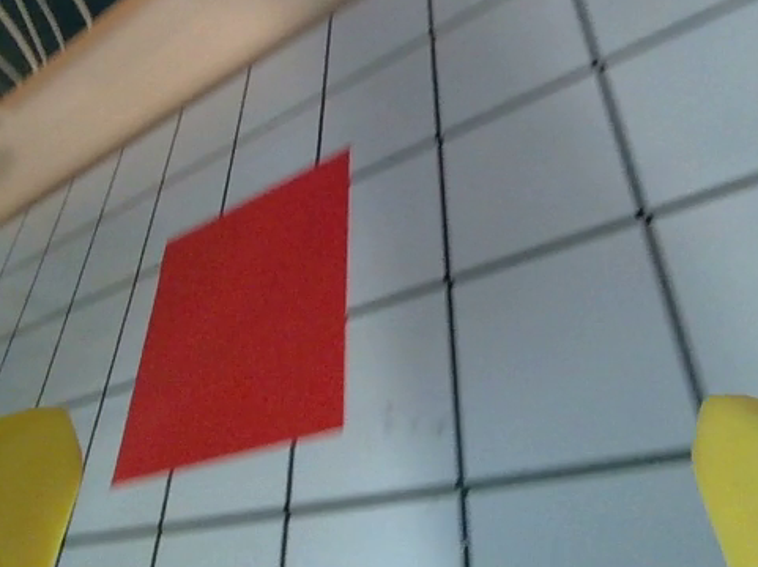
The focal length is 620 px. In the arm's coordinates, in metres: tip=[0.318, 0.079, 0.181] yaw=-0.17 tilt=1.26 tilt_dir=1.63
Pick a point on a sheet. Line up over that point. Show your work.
Sheet: at (245, 318)
Where the gripper would land: below the image
Gap right in the image ≈ -0.222 m
Gap up in the image ≈ 0.181 m
Image right, in the arm's axes = (cos(yaw), sin(yaw)) = (cos(-0.17), sin(-0.17)) = (0.986, -0.169)
Image up, in the arm's axes = (-sin(yaw), cos(yaw)) = (0.169, 0.986)
Move = gap right × image right + gap up × image up = -0.222 × (0.986, -0.169) + 0.181 × (0.169, 0.986) = (-0.188, 0.216) m
New position = tip + move = (0.318, 0.079) + (-0.188, 0.216) = (0.130, 0.295) m
Distance to move = √((-0.188)² + 0.216²) = 0.286 m
Already lined up (within 0.02 m)? 0.286 ≥ 0.02, so no
